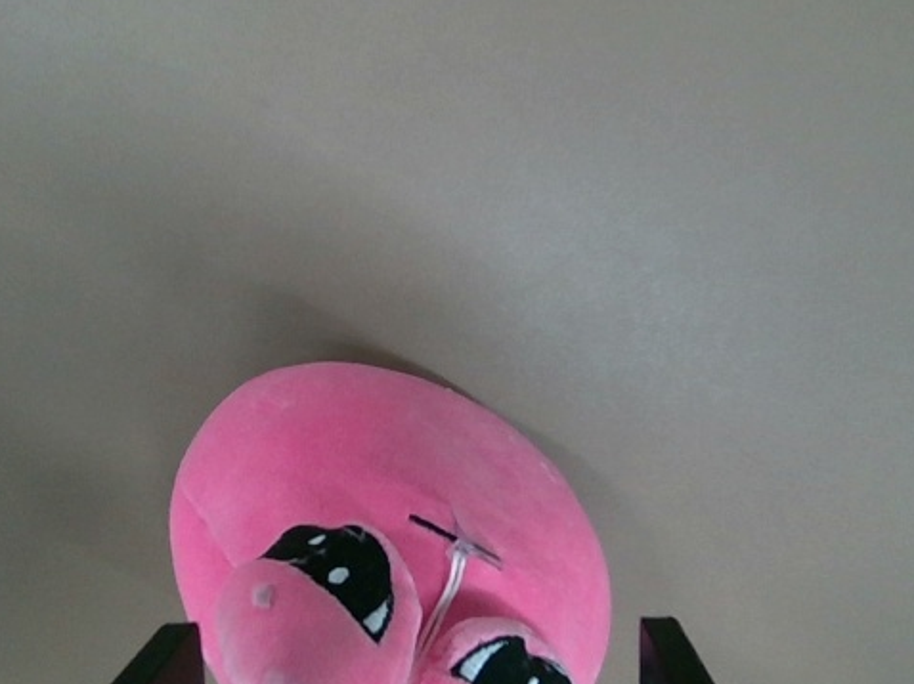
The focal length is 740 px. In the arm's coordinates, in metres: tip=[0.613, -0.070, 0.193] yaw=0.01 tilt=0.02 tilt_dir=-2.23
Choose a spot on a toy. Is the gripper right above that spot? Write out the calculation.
Toy: pixel (392, 570)
Spot straight below the gripper: (434, 541)
Error right in the picture ≈ -0.010 m
Error up in the picture ≈ -0.002 m
Picture right, in the arm's axes = (cos(yaw), sin(yaw)) = (cos(0.01), sin(0.01)) = (1.000, 0.010)
Picture up, in the arm's axes = (-sin(yaw), cos(yaw)) = (-0.010, 1.000)
Move = error right × picture right + error up × picture up = -0.010 × (1.000, 0.010) + (-0.002) × (-0.010, 1.000) = (-0.010, -0.002) m
Target = tip + move = (0.613, -0.070) + (-0.010, -0.002) = (0.603, -0.072) m
Length of the move = √((-0.010)² + (-0.002)²) = 0.010 m
Lined up (within 0.02 m)? 0.010 < 0.02, so yes
